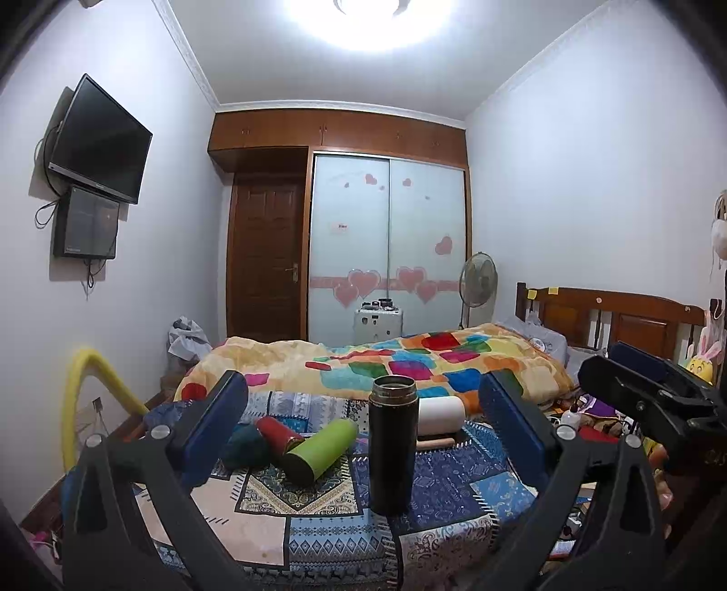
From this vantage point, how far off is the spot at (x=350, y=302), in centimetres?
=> approx. 244 centimetres
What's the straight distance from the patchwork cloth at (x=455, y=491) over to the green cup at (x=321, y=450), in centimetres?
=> approx. 23 centimetres
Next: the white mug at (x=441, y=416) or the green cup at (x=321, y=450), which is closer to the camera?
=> the green cup
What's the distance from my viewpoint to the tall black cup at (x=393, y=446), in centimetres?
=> approx. 30 centimetres
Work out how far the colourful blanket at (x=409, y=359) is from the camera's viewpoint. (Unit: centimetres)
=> approx. 113 centimetres
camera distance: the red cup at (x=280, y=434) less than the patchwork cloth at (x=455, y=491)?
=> no
